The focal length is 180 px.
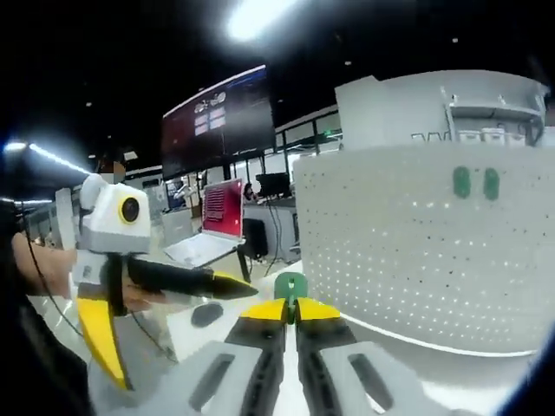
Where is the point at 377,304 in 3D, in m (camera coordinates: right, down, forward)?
(0.181, 0.186, 0.307)

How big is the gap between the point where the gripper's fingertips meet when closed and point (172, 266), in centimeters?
13.0

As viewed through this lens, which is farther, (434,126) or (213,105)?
(434,126)

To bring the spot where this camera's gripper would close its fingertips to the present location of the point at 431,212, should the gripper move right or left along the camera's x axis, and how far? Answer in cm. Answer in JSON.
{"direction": "right", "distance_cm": 20.0}

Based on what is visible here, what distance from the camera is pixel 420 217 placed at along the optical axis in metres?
0.23

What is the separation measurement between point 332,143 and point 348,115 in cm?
111.8

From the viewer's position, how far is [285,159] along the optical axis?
194.26 inches

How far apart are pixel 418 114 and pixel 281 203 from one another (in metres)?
2.47

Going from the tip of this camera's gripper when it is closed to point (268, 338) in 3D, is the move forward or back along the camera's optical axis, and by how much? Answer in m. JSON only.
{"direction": "back", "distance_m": 0.066}

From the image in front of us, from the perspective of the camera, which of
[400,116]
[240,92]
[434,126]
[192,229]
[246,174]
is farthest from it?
[246,174]

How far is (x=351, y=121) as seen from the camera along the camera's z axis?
2591 mm

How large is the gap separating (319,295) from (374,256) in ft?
0.68

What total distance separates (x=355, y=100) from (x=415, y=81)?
1.09 meters

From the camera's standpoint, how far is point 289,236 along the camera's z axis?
8.287ft

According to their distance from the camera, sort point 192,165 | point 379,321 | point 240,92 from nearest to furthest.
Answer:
point 379,321
point 240,92
point 192,165

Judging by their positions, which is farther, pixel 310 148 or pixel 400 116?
pixel 310 148

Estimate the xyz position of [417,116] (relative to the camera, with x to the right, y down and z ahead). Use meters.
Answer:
(1.811, -1.354, 1.831)

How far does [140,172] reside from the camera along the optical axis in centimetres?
463.5

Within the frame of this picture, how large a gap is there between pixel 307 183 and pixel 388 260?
231 mm

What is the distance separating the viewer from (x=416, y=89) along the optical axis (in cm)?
169.2

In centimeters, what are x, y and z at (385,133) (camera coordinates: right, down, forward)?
(143.6, -118.4, 225.6)

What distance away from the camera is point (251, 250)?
2616 millimetres

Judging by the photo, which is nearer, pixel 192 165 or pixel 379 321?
pixel 379 321

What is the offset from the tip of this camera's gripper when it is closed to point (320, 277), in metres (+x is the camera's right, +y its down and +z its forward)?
(0.067, 0.102, 0.295)

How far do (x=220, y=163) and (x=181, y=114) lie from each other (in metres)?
0.35

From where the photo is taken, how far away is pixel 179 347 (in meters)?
0.29

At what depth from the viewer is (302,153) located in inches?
175.20
